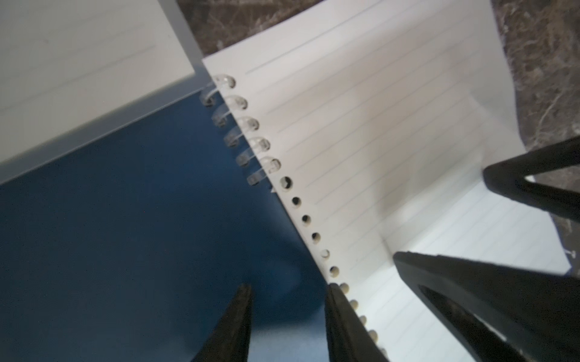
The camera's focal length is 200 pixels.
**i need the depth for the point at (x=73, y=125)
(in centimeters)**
Estimated at 8.1 centimeters.

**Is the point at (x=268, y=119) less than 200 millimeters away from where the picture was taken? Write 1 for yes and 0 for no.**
1

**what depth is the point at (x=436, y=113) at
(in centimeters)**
It's 11.7 centimeters away.

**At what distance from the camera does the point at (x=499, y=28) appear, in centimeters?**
I'd say 12.8 centimeters.

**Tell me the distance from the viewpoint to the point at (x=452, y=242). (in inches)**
Close to 4.7 inches.

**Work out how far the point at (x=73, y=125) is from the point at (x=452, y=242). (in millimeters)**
Looks like 194 millimeters.

